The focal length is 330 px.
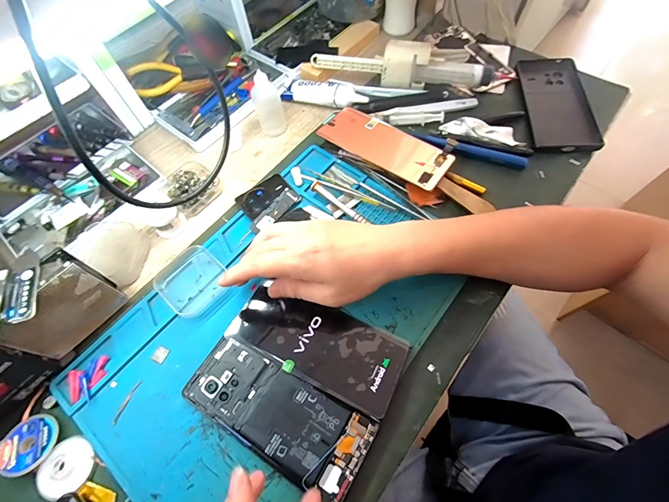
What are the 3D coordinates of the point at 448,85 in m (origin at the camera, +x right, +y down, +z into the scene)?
(0.158, -0.229, 0.458)

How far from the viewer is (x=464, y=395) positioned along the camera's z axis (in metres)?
0.54

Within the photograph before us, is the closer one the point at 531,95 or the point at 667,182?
the point at 531,95

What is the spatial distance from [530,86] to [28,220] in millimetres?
671

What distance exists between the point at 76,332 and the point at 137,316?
0.05 m

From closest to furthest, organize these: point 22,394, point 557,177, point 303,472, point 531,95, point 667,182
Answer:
point 303,472, point 22,394, point 557,177, point 531,95, point 667,182

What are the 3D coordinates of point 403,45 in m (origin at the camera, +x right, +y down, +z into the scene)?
(0.092, -0.273, 0.440)

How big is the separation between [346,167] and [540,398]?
43.0cm

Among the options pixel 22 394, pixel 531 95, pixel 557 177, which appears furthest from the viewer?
pixel 531 95

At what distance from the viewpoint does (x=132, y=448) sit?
0.940ft

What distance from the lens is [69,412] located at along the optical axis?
0.980 ft

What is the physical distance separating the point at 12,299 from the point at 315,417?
256 millimetres

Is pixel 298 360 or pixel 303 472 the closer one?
pixel 303 472

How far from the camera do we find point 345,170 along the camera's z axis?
0.41m

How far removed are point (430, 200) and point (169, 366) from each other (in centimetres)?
32.4

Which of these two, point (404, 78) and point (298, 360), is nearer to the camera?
point (298, 360)

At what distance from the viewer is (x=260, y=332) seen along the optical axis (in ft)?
1.04

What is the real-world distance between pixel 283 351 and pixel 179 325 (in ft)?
0.37

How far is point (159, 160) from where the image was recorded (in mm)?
449

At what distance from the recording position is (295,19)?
55.8 cm

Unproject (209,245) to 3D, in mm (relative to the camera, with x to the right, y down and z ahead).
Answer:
(-138, -6, 365)

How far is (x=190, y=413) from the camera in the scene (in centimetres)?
29.6

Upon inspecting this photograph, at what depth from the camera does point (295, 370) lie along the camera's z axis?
0.978ft
